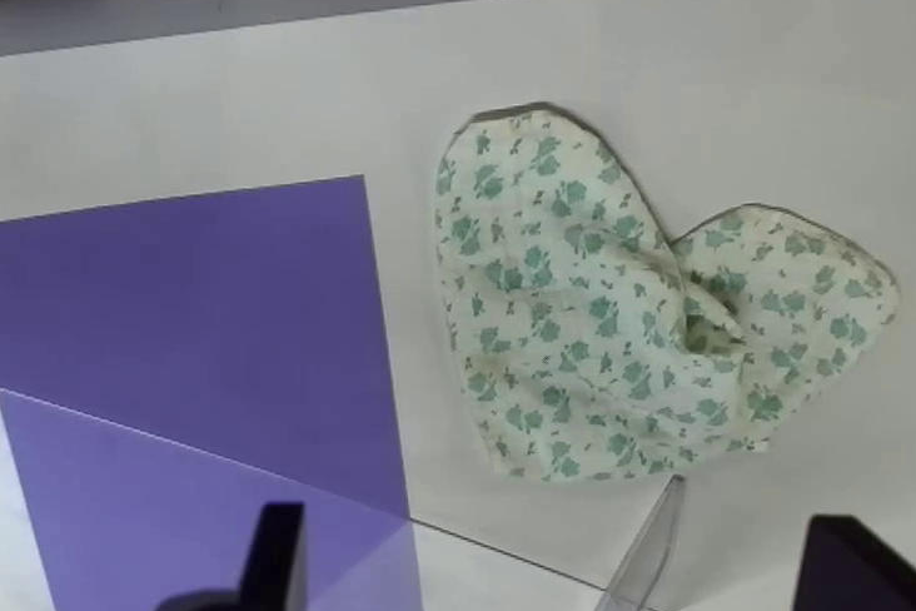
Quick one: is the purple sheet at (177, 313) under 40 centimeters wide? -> yes
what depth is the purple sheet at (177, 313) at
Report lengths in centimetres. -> approximately 59.5 centimeters
